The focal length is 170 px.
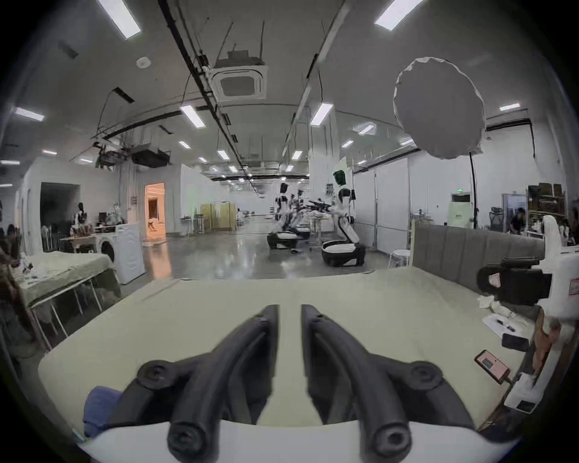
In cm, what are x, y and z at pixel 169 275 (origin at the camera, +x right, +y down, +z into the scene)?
(-190.4, 68.5, 223.1)

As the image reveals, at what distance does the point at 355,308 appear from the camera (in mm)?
696

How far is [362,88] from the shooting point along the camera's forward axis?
13.030 ft

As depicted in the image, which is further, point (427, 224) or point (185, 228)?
point (185, 228)

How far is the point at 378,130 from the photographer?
6.737 m

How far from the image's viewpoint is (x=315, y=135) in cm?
568.6

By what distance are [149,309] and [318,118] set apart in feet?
16.352

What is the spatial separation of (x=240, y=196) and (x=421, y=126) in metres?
7.589

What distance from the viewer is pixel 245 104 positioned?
5.097 meters

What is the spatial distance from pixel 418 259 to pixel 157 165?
8313 mm

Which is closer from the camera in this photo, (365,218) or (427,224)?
(427,224)

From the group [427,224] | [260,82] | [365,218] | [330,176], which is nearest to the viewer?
[427,224]

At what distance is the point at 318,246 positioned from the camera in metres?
4.110

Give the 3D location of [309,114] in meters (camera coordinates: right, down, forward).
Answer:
(0.765, -4.651, 5.735)

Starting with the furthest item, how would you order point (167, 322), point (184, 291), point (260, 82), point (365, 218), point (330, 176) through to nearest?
point (330, 176) > point (365, 218) > point (260, 82) > point (184, 291) > point (167, 322)

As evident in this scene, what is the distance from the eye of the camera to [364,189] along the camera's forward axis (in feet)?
12.100

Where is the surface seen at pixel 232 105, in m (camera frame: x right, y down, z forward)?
(-2.145, -4.796, 5.076)

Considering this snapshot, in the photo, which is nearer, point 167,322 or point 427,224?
point 167,322

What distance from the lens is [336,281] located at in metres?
1.030

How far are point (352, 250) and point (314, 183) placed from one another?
395.6cm

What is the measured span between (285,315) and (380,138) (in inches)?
383.82

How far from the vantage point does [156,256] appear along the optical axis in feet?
10.698

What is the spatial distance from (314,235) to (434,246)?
14.158 feet
